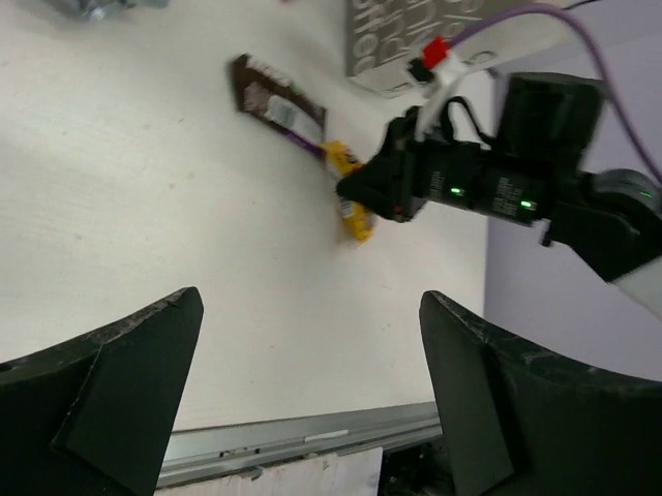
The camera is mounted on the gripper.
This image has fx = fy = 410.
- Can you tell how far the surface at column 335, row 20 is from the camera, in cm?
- 47.9 cm.
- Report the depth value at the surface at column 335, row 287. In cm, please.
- 46.5 cm.
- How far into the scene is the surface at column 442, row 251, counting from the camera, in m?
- 0.664 m.
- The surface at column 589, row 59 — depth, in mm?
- 809 mm.
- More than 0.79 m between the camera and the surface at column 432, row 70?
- No.
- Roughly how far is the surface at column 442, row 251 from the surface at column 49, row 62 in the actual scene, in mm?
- 563 mm.
